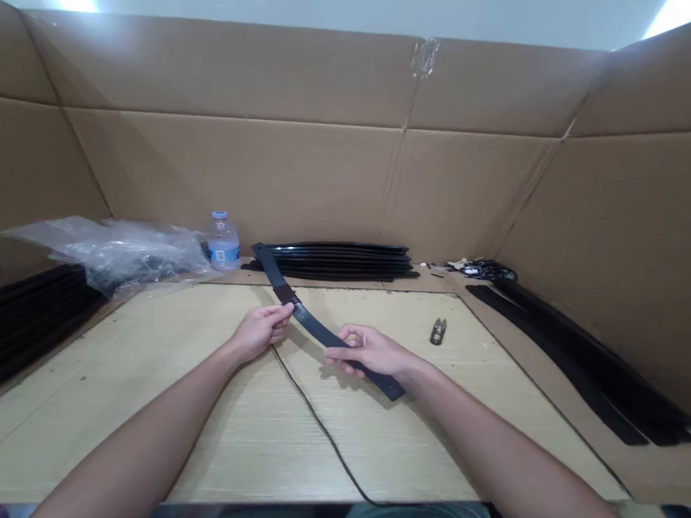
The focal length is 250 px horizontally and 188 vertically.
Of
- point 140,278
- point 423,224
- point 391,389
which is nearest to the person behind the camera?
point 391,389

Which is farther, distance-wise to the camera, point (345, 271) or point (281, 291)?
point (345, 271)

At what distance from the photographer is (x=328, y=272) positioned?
0.648 metres

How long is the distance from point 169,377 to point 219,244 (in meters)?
0.381

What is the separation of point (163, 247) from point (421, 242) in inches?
25.72

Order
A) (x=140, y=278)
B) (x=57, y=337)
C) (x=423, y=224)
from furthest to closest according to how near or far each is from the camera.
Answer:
(x=423, y=224), (x=140, y=278), (x=57, y=337)

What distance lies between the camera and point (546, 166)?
629 millimetres

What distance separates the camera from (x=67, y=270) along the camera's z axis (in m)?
0.475

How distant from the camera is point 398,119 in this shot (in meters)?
0.544

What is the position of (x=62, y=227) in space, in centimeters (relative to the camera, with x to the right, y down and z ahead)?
(-59.1, -8.9, 49.3)

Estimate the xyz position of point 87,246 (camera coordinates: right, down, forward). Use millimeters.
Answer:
(-513, -33, 471)

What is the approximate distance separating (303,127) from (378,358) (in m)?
0.601

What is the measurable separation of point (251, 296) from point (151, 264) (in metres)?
0.251

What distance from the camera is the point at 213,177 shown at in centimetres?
60.1

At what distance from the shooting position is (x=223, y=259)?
2.032ft

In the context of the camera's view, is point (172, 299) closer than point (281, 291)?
No

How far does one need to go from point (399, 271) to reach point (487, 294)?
0.217 m

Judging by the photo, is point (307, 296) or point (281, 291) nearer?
point (281, 291)

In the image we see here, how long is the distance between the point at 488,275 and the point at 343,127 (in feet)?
2.015

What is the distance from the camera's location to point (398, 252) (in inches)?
27.98

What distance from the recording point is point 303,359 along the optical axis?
399 millimetres

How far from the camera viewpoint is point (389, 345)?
1.120 feet

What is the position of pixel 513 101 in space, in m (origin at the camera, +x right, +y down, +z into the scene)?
(0.339, -0.425, 0.543)
